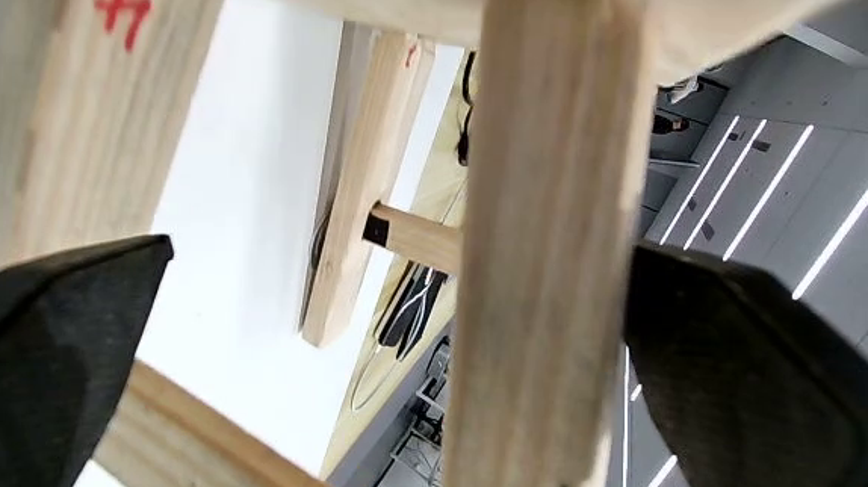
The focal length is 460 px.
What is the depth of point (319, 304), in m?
0.31
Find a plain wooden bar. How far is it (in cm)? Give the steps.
Location: (542, 283)
Edge pixels: (461, 262), (626, 278)
Size in the image = √((626 − 461)² + (278 − 262)²) = 166 px
True size ≈ 2.4 cm
Depth = focal length × true size / size in the image = 460 × 2.4 / 166 = 6.7 cm
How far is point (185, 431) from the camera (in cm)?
10.2
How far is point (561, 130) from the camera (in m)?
0.06
